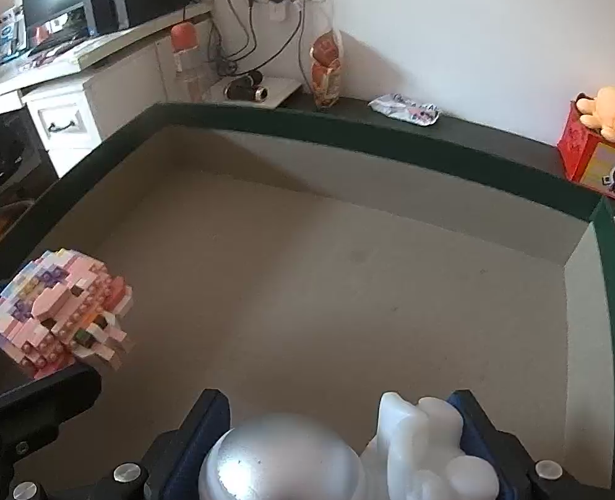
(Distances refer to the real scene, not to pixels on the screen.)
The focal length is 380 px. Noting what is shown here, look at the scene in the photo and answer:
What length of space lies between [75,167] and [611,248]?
0.278 m

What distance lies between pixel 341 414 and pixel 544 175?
0.151 metres

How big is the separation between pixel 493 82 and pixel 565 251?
0.938m

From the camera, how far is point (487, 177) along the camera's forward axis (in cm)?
17.9

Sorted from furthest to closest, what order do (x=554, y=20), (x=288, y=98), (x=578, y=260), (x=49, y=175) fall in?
1. (x=49, y=175)
2. (x=288, y=98)
3. (x=554, y=20)
4. (x=578, y=260)

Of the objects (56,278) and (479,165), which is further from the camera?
(479,165)

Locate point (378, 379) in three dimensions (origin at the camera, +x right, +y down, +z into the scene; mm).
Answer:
(29, 53, 148)

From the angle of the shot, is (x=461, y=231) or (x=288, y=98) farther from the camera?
(x=288, y=98)

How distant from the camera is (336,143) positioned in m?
0.205

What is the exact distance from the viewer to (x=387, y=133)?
0.190 meters

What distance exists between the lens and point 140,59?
83.7 centimetres

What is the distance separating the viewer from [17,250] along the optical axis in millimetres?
155

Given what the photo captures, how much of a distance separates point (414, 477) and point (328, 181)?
177mm

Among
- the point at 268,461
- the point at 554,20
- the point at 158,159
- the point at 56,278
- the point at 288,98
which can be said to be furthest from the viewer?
the point at 288,98

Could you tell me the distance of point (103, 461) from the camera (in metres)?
0.123

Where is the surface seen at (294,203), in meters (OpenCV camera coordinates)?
(-0.008, -0.028, 0.228)

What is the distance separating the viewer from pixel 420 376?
148 mm

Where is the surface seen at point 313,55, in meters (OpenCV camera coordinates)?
(0.008, -0.529, 0.939)

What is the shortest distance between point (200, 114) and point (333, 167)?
9.2 centimetres

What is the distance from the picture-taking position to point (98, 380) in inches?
4.21

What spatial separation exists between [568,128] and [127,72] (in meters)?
1.159

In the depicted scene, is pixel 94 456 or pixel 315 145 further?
pixel 315 145

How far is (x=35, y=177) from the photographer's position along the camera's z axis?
171.5 cm
